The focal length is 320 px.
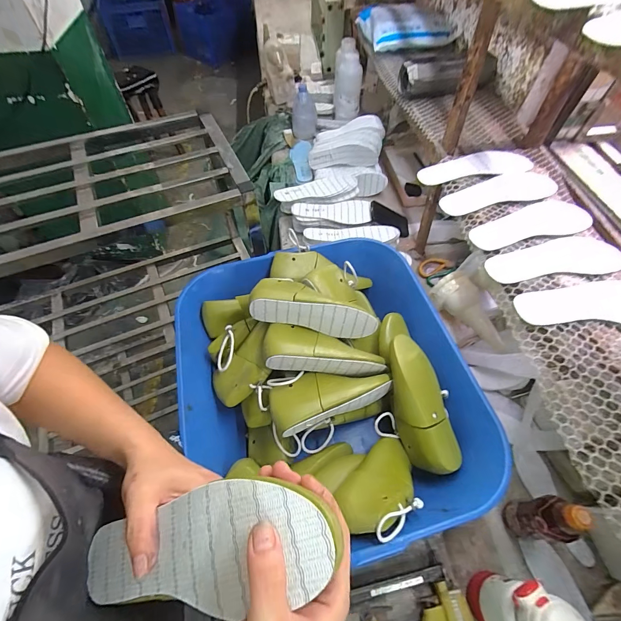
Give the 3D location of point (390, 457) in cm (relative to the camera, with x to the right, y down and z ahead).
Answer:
(14.1, 26.0, 56.2)

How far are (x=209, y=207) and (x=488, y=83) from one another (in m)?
0.80

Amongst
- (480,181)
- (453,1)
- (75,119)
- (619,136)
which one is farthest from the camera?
(75,119)

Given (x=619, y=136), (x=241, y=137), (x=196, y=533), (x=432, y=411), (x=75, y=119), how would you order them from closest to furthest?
(x=196, y=533) → (x=432, y=411) → (x=619, y=136) → (x=75, y=119) → (x=241, y=137)

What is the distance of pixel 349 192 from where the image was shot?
3.372 feet

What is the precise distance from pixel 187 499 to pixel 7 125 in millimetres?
1578

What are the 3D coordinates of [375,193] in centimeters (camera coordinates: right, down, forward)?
(21.8, -39.2, 106.6)

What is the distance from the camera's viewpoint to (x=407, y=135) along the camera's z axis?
3.759 feet

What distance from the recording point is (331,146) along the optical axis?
1.07 metres

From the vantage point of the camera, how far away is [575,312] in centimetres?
47.0

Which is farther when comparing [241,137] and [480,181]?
[241,137]

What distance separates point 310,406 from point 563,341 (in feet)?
1.30

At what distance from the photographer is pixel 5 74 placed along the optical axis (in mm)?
1096

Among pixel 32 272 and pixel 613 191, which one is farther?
pixel 32 272

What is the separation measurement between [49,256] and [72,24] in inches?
46.24

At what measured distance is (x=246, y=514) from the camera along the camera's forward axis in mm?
219

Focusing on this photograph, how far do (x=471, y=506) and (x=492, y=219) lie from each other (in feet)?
1.57

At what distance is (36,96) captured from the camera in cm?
112.3

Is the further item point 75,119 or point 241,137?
point 241,137

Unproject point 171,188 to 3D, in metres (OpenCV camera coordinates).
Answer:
(-0.296, -0.259, 0.676)

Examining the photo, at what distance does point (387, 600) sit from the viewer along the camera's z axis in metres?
0.53

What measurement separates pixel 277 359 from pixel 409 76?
30.03 inches

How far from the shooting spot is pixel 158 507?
264mm
